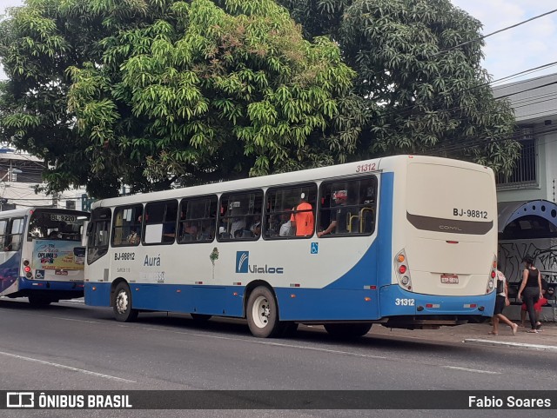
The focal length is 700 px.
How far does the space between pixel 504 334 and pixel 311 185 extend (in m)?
6.21

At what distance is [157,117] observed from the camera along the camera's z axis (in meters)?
16.3

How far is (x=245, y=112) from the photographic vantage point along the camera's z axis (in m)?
16.4

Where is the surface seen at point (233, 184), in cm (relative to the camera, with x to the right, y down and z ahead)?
(-92, -50, 1436)

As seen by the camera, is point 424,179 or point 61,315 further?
point 61,315

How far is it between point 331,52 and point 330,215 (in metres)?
6.03

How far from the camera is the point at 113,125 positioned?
670 inches

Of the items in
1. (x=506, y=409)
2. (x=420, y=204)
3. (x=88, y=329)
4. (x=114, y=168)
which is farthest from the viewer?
(x=114, y=168)

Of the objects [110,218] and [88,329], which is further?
[110,218]

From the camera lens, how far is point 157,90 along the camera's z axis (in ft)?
51.0

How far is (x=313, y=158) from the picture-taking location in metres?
17.0

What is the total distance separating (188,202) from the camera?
1545 centimetres

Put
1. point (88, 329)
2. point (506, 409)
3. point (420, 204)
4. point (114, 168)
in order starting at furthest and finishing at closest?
point (114, 168), point (88, 329), point (420, 204), point (506, 409)

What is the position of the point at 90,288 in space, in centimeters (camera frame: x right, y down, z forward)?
(-498, 212, 1853)

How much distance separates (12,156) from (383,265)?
126 feet

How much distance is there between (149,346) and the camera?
39.0 ft

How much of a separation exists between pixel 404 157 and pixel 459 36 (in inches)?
312

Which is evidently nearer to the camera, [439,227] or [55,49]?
[439,227]

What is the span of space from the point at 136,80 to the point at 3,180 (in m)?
32.0

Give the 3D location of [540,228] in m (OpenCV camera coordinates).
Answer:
(6.79, 0.50, 18.14)

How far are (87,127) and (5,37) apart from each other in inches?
151

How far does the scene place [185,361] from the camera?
9945mm

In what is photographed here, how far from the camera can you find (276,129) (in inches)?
627
